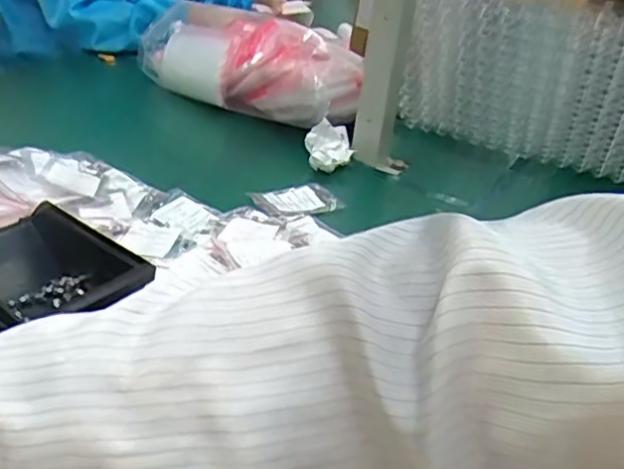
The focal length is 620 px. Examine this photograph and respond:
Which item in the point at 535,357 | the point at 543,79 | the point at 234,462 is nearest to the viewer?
the point at 535,357

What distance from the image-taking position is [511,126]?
0.808m

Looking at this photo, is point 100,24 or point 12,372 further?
point 100,24

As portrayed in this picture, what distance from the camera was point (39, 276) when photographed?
559 millimetres

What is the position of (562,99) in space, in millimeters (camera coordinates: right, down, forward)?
(296, -159, 732)

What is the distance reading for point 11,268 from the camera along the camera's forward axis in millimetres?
554

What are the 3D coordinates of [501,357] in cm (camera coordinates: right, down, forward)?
(6.1, 4.0, 20.1)

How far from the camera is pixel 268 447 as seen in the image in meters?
0.221

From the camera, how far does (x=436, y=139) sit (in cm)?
87.9

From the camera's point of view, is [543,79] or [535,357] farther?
[543,79]

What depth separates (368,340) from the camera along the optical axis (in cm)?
21.6

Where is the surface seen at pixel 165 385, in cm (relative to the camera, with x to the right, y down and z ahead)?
(-5.3, 5.5, 22.5)

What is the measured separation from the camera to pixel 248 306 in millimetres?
239

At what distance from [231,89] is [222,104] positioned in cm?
2.8

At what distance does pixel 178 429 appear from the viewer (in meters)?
0.221

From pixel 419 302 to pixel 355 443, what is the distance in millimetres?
57

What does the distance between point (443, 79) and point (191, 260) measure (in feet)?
1.416

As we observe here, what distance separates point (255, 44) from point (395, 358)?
745 mm

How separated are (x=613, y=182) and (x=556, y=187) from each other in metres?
0.068

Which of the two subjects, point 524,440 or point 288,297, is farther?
point 288,297

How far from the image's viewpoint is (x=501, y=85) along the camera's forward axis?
76.7cm

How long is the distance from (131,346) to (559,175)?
71.7cm

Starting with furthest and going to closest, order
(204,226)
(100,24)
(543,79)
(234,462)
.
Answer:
(100,24) > (543,79) > (204,226) > (234,462)
